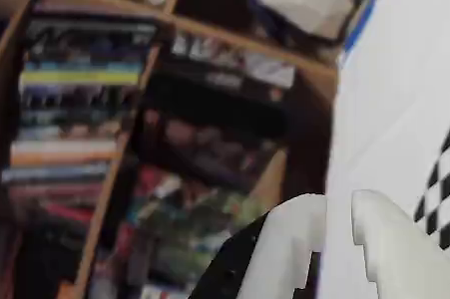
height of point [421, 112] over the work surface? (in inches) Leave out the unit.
0.0
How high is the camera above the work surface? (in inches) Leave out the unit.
8.0
